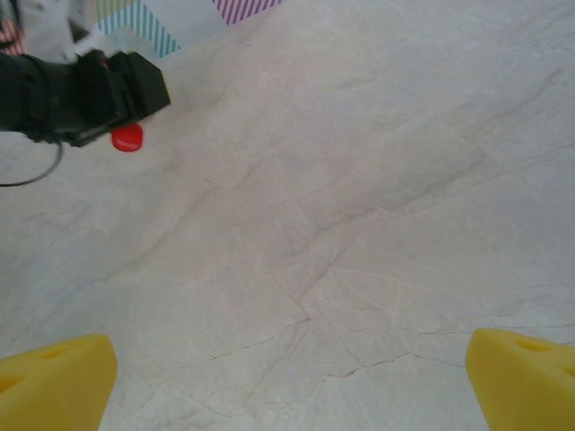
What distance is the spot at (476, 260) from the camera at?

Roughly 10.4 in.

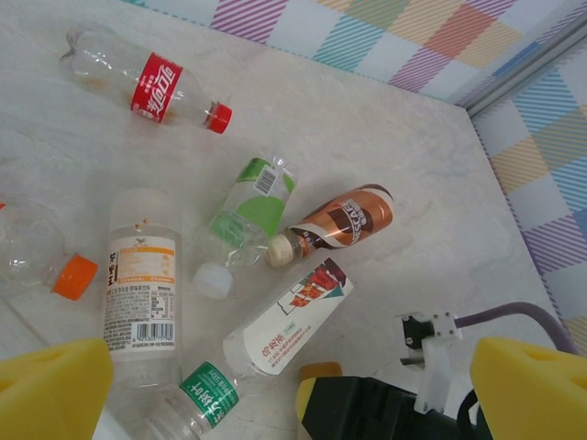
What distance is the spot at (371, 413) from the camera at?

Roughly 9.8 in.

